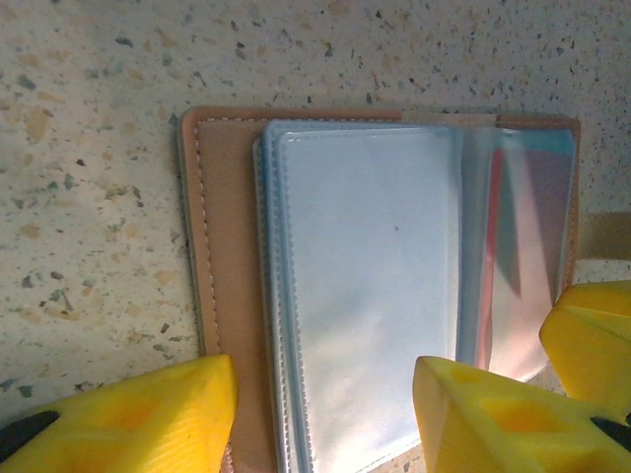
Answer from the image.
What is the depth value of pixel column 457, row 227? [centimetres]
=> Pixel column 457, row 227 sits about 11.7 centimetres away.
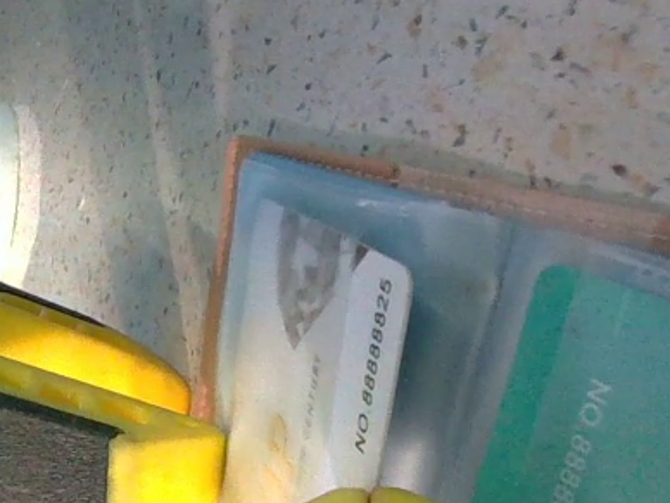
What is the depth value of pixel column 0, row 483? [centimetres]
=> Pixel column 0, row 483 sits about 10.8 centimetres away.
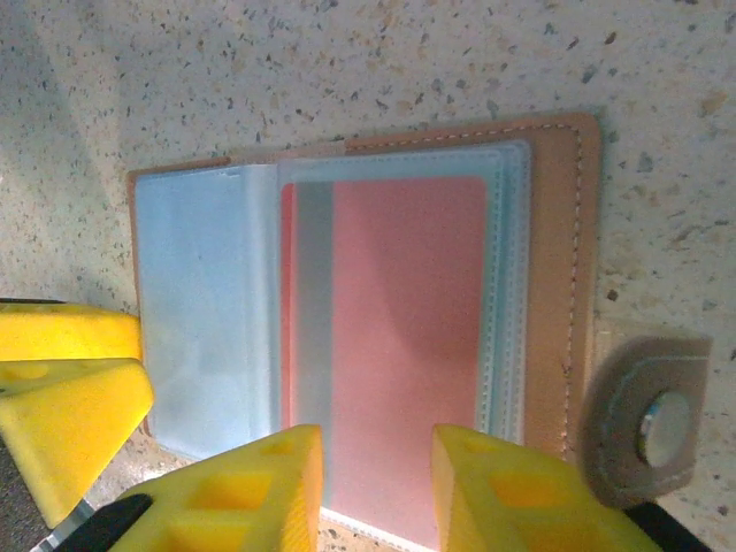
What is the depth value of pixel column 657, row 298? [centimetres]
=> Pixel column 657, row 298 sits about 8.5 centimetres away.
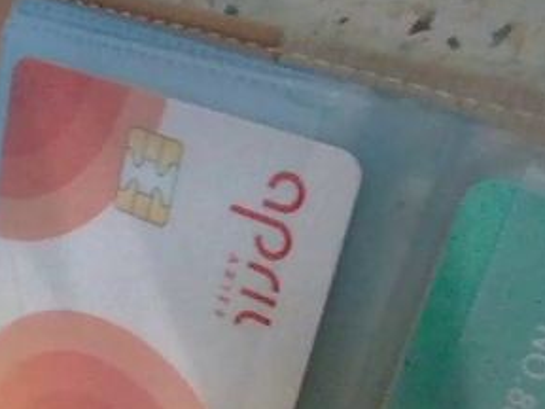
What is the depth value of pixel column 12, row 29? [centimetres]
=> Pixel column 12, row 29 sits about 10.7 centimetres away.
